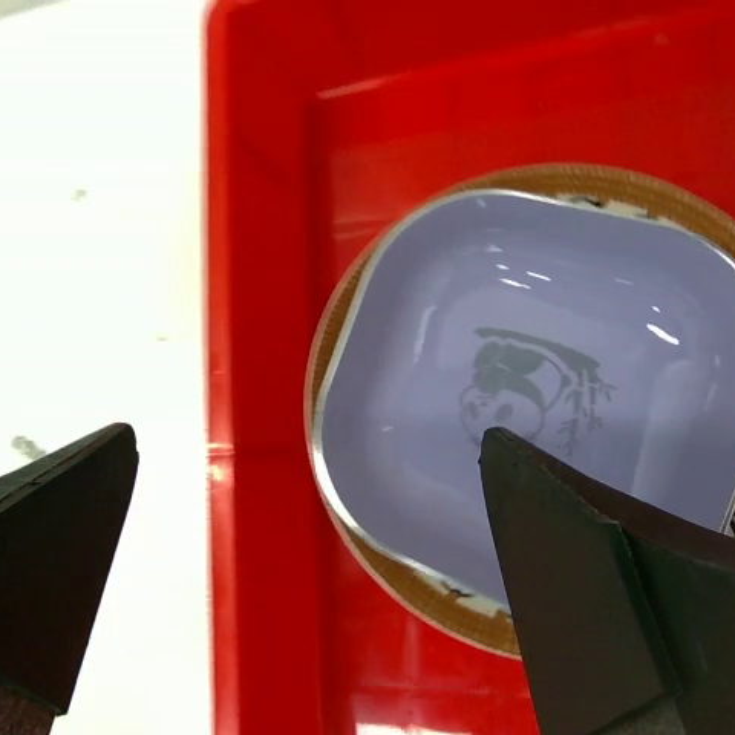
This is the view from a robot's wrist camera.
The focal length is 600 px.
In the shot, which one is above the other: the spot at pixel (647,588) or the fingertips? The fingertips
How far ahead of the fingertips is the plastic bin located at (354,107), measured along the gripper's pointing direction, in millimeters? 238 millimeters
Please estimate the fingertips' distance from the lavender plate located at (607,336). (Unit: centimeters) 14.3 centimeters
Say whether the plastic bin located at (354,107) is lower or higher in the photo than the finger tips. Higher
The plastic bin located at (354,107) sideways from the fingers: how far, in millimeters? Right by 18 millimeters
